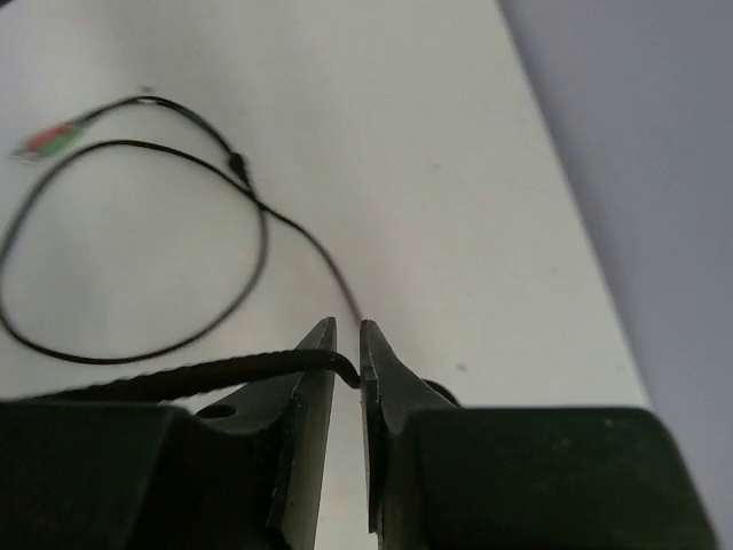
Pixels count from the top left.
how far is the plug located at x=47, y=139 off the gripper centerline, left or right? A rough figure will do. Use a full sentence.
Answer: The left/right gap between the gripper fingers and the plug located at x=47, y=139 measures 0.24 m to the left.
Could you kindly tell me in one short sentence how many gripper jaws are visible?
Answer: There are two gripper jaws visible.
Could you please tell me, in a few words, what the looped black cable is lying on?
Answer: On a white surface
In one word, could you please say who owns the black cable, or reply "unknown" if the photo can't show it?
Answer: Unknown
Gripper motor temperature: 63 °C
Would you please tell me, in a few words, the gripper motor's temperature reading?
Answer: 63 °C
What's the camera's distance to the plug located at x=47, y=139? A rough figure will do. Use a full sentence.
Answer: The camera is separated from the plug located at x=47, y=139 by 0.35 m.
